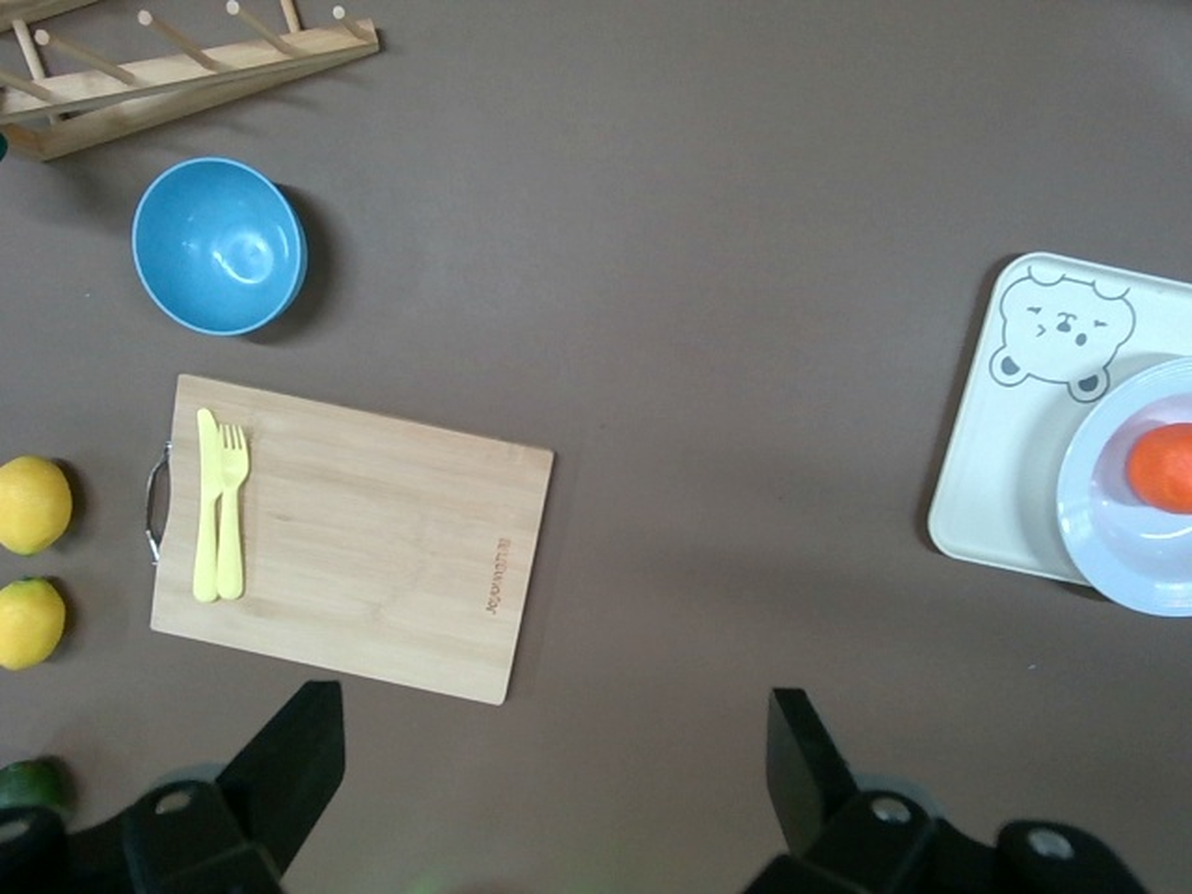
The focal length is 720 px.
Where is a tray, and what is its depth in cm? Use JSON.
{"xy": [1073, 326], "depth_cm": 60.1}
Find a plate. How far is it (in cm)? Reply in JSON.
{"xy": [1131, 548], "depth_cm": 62.7}
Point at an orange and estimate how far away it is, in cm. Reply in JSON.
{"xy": [1161, 455], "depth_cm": 56.6}
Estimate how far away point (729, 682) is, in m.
0.66
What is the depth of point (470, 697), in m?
0.65
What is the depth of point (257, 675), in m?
0.66
